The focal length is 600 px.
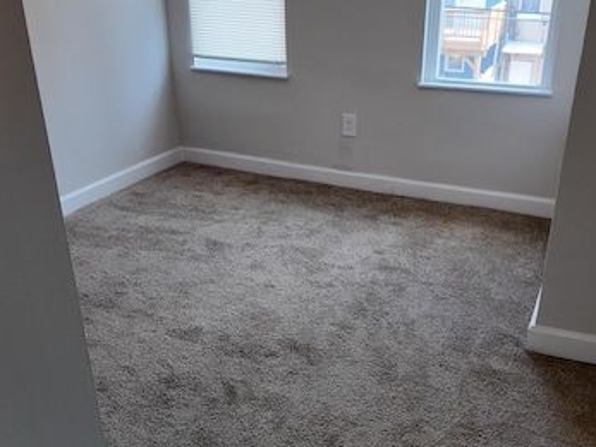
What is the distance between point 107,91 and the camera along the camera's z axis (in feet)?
12.3

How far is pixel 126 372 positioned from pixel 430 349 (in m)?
1.13

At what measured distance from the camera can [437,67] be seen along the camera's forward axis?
11.3 ft

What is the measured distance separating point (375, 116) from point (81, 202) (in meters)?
1.85

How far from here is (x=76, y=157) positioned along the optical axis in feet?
11.8

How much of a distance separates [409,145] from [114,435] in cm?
243

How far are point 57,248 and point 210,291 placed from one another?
1.50 meters

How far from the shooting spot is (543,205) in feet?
11.2

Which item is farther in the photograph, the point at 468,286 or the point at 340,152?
the point at 340,152

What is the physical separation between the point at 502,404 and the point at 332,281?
103 centimetres

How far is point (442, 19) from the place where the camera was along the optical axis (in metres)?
3.35

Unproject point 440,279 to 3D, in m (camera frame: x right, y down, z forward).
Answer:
(0.67, 0.26, 2.78)

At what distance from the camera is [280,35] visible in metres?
3.84

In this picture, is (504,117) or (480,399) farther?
(504,117)

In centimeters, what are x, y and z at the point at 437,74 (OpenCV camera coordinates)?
(82, -87, 347)

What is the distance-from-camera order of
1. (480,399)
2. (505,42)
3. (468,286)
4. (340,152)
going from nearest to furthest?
(480,399)
(468,286)
(505,42)
(340,152)

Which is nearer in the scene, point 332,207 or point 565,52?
point 565,52

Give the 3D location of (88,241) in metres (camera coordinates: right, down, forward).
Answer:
(-1.10, 0.10, 3.23)

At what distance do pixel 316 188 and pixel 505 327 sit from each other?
1.82 meters

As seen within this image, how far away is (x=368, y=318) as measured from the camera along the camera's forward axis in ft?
8.14

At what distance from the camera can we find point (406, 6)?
3.35m

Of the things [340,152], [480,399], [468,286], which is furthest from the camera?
[340,152]

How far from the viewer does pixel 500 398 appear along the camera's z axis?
200 centimetres
